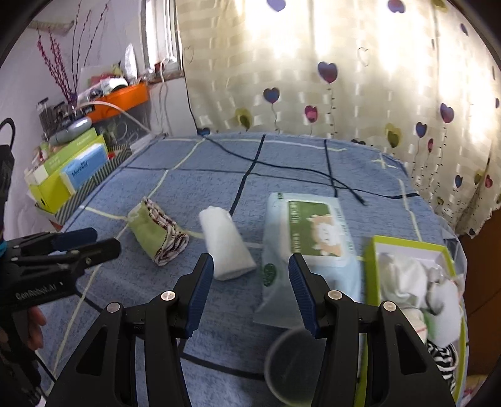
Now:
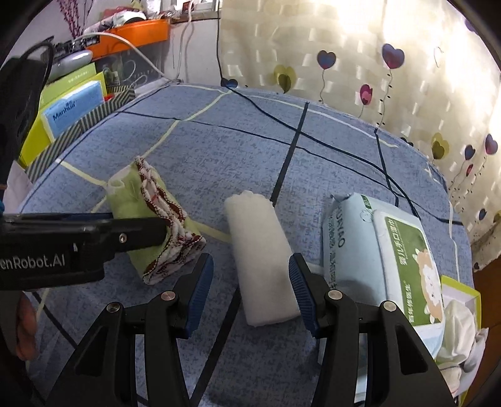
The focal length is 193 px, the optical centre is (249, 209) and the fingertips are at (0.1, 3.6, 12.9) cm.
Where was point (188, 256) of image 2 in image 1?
[180, 247]
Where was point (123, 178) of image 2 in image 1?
[137, 211]
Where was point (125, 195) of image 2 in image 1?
[140, 220]
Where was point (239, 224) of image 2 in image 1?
[207, 225]
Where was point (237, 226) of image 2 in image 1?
[206, 227]
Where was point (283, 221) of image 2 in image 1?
[237, 221]
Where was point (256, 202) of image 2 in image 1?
[215, 211]
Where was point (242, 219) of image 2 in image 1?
[209, 222]
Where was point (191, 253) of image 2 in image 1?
[182, 245]
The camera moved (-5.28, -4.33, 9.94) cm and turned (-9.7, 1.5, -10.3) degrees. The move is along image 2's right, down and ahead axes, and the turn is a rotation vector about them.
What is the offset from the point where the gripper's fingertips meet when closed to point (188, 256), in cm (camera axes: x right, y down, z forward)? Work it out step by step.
In image 1: (180, 247)
Lens distortion: small
Corrected for the turn = (180, 247) rotated by (9.7, -1.5, 10.3) degrees = (172, 201)
Parallax in y = 201 - 256 = -55 px
Pixels from centre = 201 - 209 = -8 px
Depth = (focal length · move down - pixels from centre · move ahead) / parallax = (193 · (-4.33) - (-8) · 9.94) / (-55) = (-835.69 - (-79.52)) / (-55) = -756.17 / (-55) = 13.7 cm
Right of the camera ≈ -4.6 cm
Down from the camera ≈ 3.5 cm
From the fingertips = (right, down, depth) - fingertips = (-4.6, 3.5, 13.7) - (0.1, 3.6, 12.9) = (-4.7, -0.1, 0.8) cm
Between the fingers? maybe
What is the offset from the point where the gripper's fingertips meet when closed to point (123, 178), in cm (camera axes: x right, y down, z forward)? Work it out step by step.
In image 1: (137, 211)
Lens distortion: large, but it mostly cancels out here
Corrected for the turn = (137, 211) rotated by (9.7, -1.5, 10.3) degrees = (132, 157)
Parallax in y = 157 - 178 = -21 px
Pixels from centre = 157 - 209 = -52 px
Depth = (focal length · move down - pixels from centre · move ahead) / parallax = (193 · (-4.33) - (-52) · 9.94) / (-21) = (-835.69 - (-516.88)) / (-21) = -318.81 / (-21) = 15.2 cm
Right of the camera ≈ -11.8 cm
Down from the camera ≈ -3.0 cm
From the fingertips = (right, down, depth) - fingertips = (-11.8, -3.0, 15.2) - (0.1, 3.6, 12.9) = (-11.9, -6.6, 2.3) cm
Between the fingers? no
